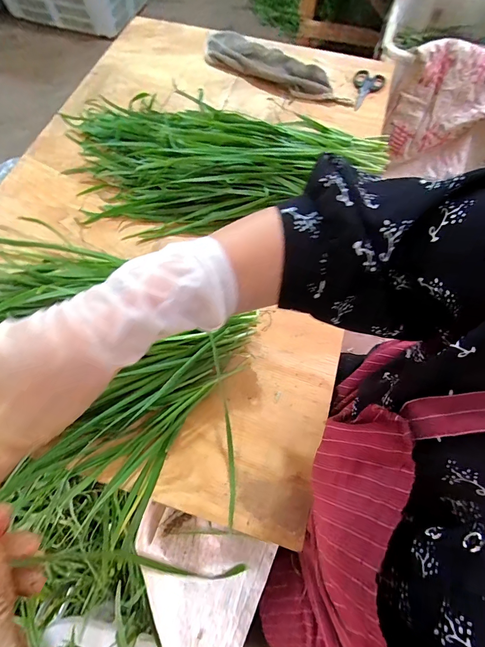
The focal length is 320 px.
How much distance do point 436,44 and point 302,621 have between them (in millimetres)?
1447

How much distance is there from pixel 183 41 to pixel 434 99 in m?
0.88

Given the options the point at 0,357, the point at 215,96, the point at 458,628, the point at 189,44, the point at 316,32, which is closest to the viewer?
the point at 0,357

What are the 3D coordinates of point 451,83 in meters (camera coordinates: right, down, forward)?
(0.695, -0.799, 1.061)

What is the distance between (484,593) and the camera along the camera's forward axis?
16.1 centimetres

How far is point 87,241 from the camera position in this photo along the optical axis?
50.1 centimetres

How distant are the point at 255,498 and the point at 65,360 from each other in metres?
0.31

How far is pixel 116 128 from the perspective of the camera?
553 mm

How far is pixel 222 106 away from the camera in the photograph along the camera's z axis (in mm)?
642

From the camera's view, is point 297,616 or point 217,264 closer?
point 217,264

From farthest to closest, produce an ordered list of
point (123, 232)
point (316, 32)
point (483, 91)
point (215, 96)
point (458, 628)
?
point (316, 32), point (483, 91), point (215, 96), point (123, 232), point (458, 628)

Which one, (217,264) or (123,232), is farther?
(123,232)

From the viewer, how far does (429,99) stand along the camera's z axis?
1.09m

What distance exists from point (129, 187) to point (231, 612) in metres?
0.59

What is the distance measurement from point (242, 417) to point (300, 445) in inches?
3.06

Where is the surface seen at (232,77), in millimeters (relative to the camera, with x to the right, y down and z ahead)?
(-21, -503, 654)

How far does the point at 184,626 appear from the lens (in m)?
0.36

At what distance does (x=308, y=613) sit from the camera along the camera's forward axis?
13.72 inches

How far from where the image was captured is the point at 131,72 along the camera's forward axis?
671mm

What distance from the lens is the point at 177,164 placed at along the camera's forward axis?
19.54 inches

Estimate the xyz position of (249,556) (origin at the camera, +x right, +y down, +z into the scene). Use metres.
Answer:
(0.008, 0.271, 0.372)

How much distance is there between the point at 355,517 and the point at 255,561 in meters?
0.22

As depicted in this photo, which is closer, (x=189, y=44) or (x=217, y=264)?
(x=217, y=264)
